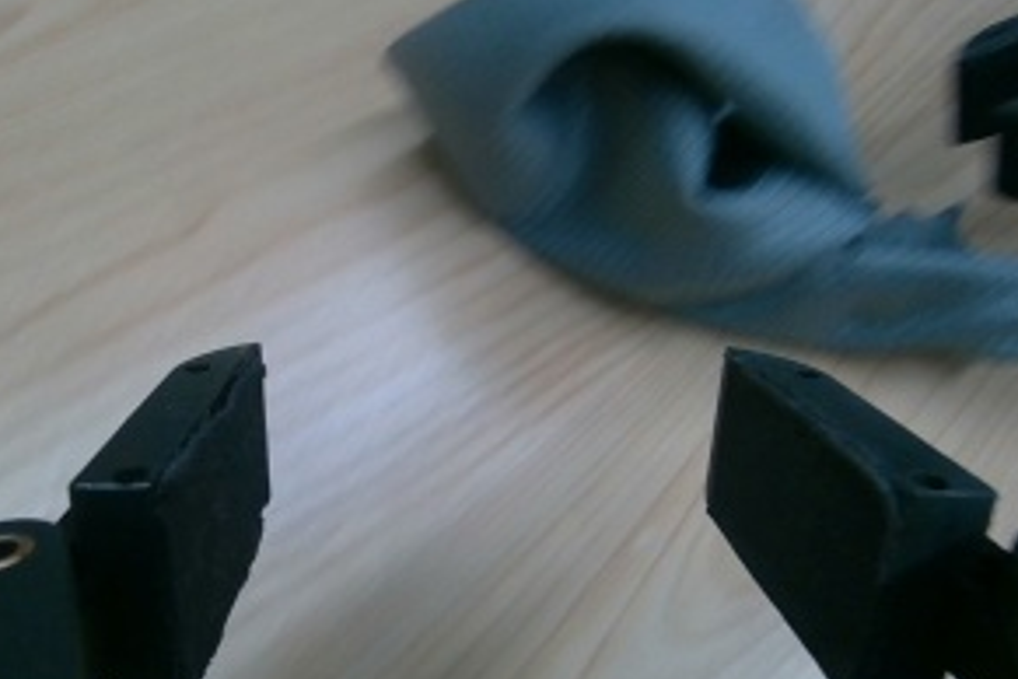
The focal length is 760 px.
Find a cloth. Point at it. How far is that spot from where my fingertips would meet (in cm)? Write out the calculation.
Where the fingertips would meet: at (481, 408), depth ≈ 11.4 cm
Cloth: at (704, 166), depth ≈ 15.8 cm
Ahead = object depth − fingertip depth = 15.8 − 11.4 = 4.4 cm
Right of the fingertips ≈ 5.0 cm
Down from the fingertips ≈ -4.7 cm
Straight-line distance = √(ahead² + right² + down²) = √(4.4² + 5.0² + (-4.7)²) = 8.2 cm
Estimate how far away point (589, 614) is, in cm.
13.4
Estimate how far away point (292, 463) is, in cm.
14.4
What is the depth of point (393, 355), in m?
0.159
